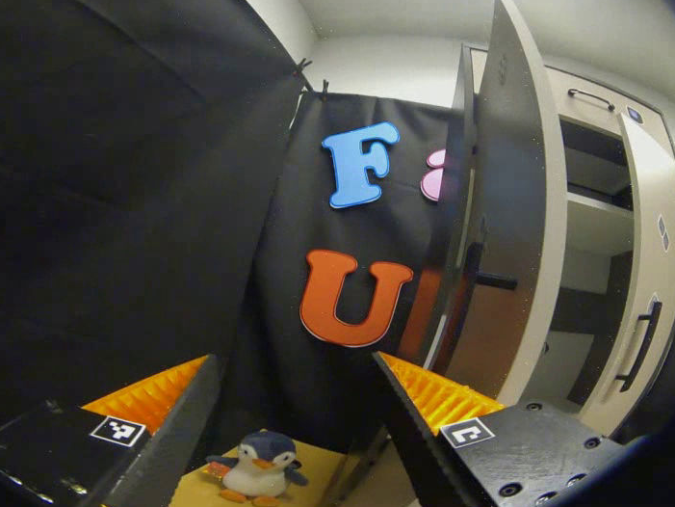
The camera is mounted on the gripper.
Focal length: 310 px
Judging by eye, the spot at pixel 237,109 is 74.7 centimetres from the camera.
The spot at pixel 451,244 has a depth from the camera of 39.7 centimetres.
A string stretched from the spot at pixel 451,244 to the spot at pixel 355,97 would measure 104.3 centimetres.
In the real scene, the spot at pixel 135,143 and the spot at pixel 413,27 are separated by 220.5 centimetres, point to point.
